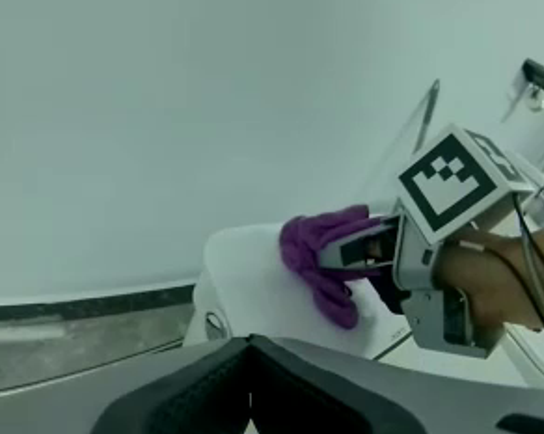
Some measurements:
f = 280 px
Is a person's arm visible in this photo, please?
Yes, at the right side
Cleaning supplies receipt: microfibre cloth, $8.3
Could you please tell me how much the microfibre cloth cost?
$8.3
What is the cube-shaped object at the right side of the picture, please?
A cube with black-and-white square markers
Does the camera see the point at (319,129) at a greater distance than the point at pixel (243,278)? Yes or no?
Yes.
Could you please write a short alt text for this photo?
A hand-held gripper presses a purple cloth against a smooth white surface beside a pale wall.
